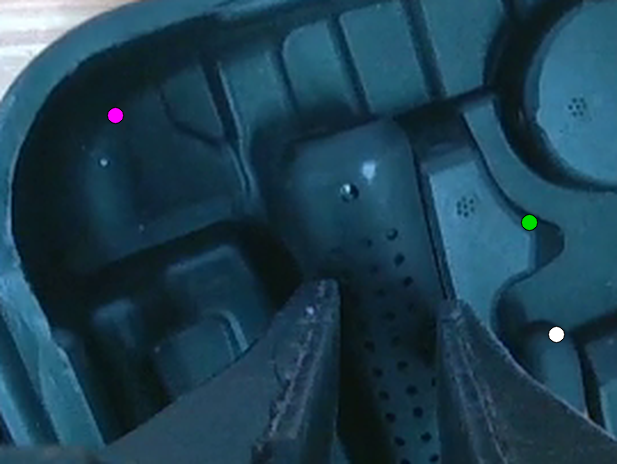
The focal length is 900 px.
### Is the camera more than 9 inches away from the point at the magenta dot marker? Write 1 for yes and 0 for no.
0

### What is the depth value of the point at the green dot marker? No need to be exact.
It's 6 inches away.

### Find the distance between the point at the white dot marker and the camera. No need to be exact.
Approximately 6 inches.

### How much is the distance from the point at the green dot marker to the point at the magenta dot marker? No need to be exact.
roughly 3 inches

